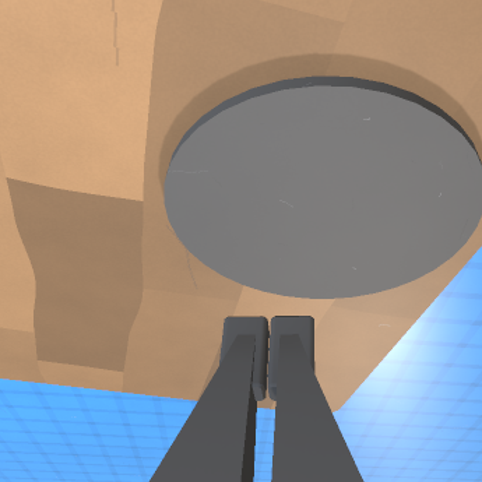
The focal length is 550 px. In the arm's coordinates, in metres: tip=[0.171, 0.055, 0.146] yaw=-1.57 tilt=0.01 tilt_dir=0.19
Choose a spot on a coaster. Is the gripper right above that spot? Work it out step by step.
Coaster: pixel (324, 187)
Where the gripper would land: (279, 161)
Offset right in the image: about 0.012 m
Offset up in the image: about -0.011 m
Image right, in the arm's axes = (cos(yaw), sin(yaw)) = (cos(-1.57), sin(-1.57)) = (0.001, -1.000)
Image up, in the arm's axes = (-sin(yaw), cos(yaw)) = (1.000, 0.001)
Move = offset right * image right + offset up * image up = 0.012 * (0.001, -1.000) + (-0.011) * (1.000, 0.001) = (-0.011, -0.012) m
Goal = tip + move = (0.171, 0.055) + (-0.011, -0.012) = (0.160, 0.043) m
Distance to move = sqrt((-0.011)^2 + (-0.012)^2) = 0.016 m
Lined up (within 0.02 m)? 0.016 < 0.02, so yes
